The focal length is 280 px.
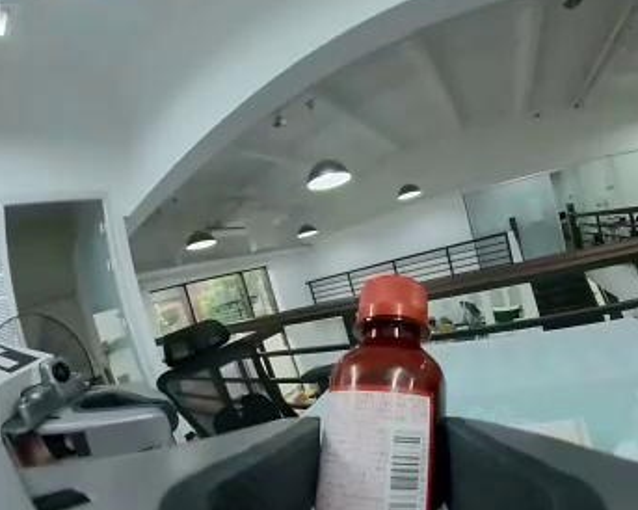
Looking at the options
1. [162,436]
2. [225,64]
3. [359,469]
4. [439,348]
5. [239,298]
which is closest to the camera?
[359,469]

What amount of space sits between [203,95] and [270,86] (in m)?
0.621

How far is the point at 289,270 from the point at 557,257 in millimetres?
7438

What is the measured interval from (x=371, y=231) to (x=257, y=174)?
305.5 centimetres

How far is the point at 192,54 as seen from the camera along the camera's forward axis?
1834 millimetres

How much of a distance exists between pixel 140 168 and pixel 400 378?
287.1 cm

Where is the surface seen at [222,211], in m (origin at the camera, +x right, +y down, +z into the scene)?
(-1.995, -0.900, 5.806)

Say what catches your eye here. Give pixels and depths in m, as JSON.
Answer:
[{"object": "bottle", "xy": [376, 432], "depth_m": 0.073}]

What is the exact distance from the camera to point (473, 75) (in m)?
3.691

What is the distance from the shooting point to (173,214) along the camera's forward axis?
5372 millimetres

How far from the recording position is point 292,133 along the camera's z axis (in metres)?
4.594

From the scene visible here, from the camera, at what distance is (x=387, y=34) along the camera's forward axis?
1138 mm

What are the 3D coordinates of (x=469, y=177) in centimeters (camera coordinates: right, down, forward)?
(331.6, -181.1, 563.2)

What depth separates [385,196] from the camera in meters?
6.475

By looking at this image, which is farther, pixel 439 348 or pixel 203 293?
pixel 203 293

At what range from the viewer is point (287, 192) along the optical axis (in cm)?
635.3

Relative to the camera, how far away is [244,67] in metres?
1.508

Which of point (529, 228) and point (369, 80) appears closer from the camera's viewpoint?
point (369, 80)
